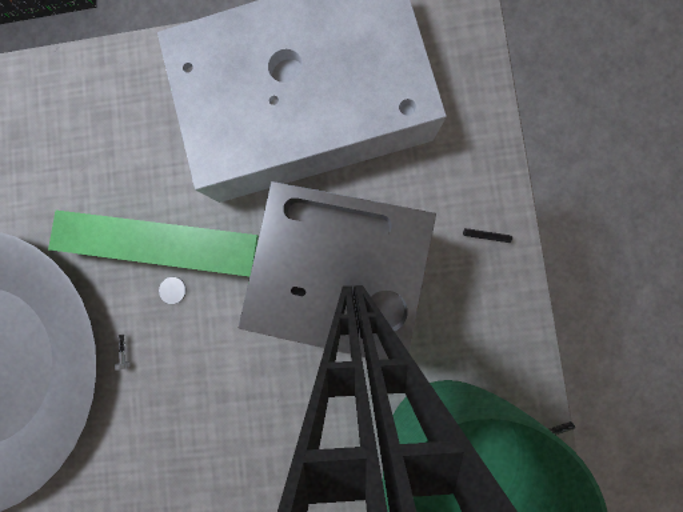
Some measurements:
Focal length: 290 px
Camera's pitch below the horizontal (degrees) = 85
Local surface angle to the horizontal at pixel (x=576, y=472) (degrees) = 88
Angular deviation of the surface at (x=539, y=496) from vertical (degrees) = 8
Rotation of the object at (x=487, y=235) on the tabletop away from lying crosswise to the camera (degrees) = 10
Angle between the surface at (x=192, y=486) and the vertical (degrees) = 90
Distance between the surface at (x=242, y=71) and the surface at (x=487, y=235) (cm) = 21.7
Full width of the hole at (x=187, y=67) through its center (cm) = 0.8
